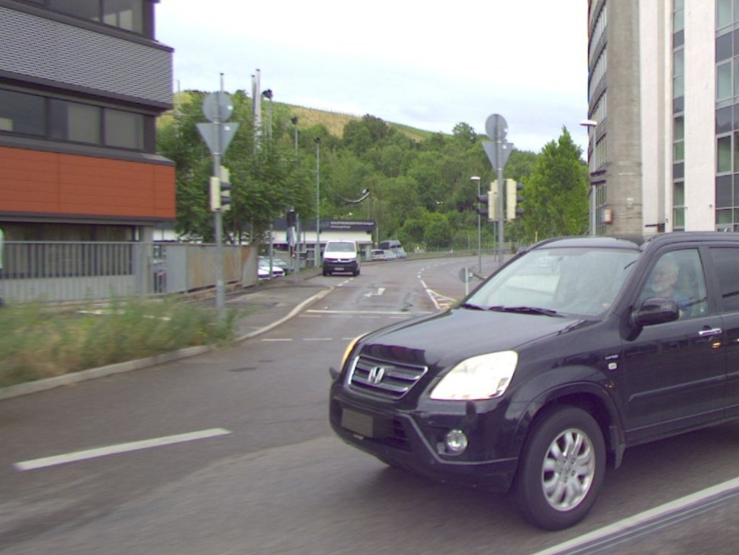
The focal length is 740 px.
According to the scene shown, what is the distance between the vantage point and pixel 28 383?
8748 mm

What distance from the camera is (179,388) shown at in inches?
344

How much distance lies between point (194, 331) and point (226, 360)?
1.20 m

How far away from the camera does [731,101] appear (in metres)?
33.1

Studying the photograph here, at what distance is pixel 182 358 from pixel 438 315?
21.8ft

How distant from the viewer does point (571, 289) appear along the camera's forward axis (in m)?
6.24

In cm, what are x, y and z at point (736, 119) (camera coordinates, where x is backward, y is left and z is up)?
(-3284, -1746, 723)

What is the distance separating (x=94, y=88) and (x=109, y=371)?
18.4 meters

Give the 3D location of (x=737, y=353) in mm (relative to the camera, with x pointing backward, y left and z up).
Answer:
(-4793, -2541, -515)

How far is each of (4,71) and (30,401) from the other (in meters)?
18.4

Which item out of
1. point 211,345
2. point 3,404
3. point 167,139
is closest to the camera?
point 3,404

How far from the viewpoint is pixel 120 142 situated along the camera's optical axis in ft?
90.0

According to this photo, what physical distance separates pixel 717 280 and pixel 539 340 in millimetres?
1694

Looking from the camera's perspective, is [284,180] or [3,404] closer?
[3,404]

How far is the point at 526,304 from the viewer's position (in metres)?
4.97

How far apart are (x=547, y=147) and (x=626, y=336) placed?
40.4 metres

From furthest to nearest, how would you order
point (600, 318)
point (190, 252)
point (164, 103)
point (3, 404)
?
point (164, 103) → point (190, 252) → point (3, 404) → point (600, 318)

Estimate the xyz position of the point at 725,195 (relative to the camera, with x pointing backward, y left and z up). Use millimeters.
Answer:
(-33713, -17346, 3832)

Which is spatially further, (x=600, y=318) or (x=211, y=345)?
(x=211, y=345)

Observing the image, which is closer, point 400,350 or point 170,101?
point 400,350

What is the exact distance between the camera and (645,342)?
174 inches

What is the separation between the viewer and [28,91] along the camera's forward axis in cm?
2456

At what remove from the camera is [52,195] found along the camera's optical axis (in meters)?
24.9
